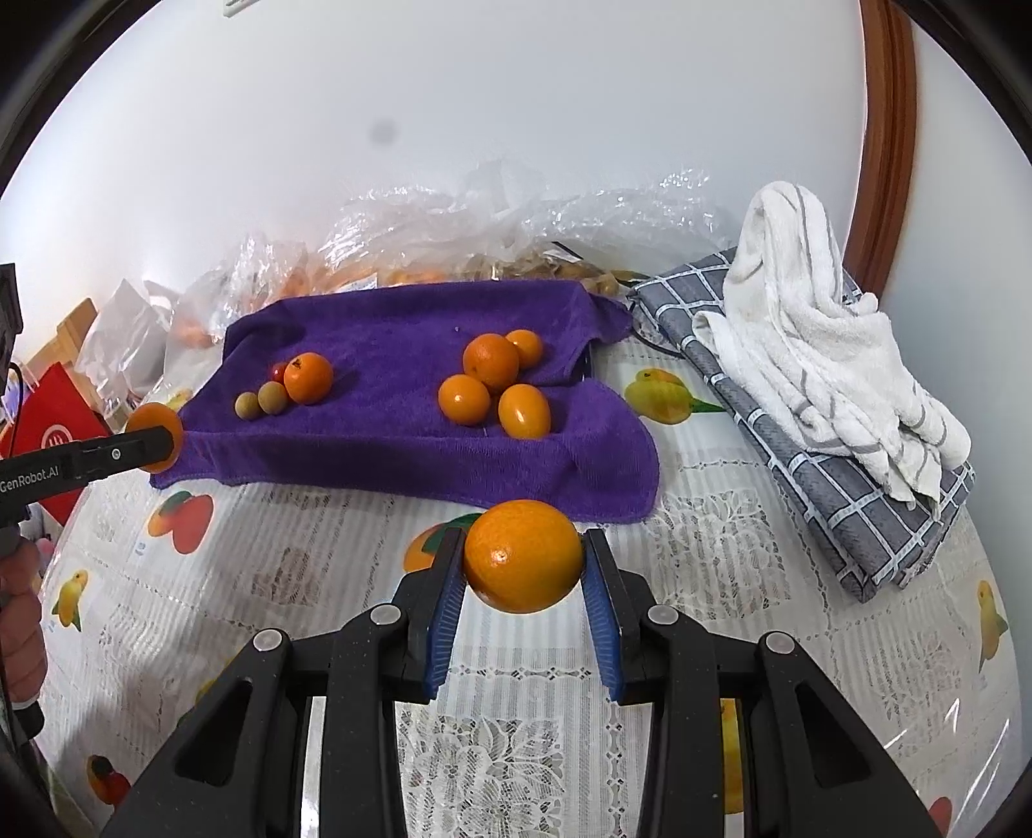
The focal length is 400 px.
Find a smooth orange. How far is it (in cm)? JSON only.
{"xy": [524, 554], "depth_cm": 10.3}
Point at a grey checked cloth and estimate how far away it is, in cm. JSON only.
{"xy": [829, 484], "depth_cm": 18.1}
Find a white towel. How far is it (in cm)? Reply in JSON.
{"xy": [818, 361], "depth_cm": 20.2}
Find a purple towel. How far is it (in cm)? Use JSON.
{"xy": [442, 457], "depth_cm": 21.0}
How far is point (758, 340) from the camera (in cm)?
23.7
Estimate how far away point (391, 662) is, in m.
0.07
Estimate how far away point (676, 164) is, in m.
0.35
